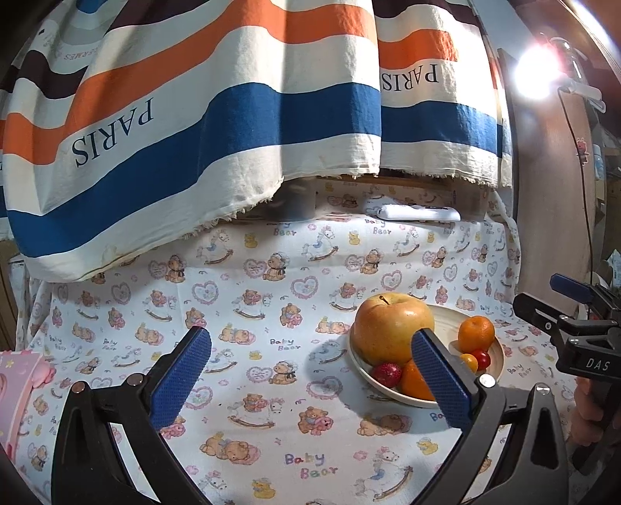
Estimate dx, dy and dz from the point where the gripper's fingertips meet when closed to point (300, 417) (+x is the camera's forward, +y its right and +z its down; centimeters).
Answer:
(5.0, -0.8, 10.6)

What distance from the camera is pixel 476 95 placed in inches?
8.79

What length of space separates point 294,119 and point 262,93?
0.196 ft

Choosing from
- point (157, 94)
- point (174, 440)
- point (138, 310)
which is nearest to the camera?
point (174, 440)

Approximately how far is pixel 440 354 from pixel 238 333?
0.272 m

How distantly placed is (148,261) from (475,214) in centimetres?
55.4

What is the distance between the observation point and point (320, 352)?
274 millimetres

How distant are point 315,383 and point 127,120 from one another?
0.366 m

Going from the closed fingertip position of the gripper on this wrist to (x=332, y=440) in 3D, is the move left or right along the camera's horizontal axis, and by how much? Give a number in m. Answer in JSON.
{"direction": "right", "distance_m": 0.019}

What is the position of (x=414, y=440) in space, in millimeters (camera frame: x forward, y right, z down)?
(142, 88, 151)

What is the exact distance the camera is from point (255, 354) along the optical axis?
0.269m

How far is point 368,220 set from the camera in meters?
0.321

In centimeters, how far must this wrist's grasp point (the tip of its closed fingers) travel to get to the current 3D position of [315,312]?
20.0

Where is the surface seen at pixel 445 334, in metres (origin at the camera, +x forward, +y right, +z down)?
(0.278, 0.187, 0.103)

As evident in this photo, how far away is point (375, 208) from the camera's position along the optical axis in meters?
0.400

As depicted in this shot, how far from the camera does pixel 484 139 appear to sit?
9.65 inches

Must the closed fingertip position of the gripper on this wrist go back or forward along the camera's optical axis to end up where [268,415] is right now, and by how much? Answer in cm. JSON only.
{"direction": "forward", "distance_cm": 4.9}

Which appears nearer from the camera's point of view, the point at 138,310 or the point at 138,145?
the point at 138,145

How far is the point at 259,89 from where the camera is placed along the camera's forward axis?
0.559 feet

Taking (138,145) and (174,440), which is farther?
(138,145)

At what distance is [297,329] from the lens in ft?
1.034

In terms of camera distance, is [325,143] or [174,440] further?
[325,143]

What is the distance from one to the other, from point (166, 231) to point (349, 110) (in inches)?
9.02

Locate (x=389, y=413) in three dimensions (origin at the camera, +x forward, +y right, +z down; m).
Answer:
(0.177, 0.073, 0.141)

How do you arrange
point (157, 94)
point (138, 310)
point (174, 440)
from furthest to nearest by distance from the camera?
1. point (138, 310)
2. point (157, 94)
3. point (174, 440)

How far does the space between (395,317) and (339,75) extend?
0.259 metres

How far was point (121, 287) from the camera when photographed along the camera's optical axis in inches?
9.98
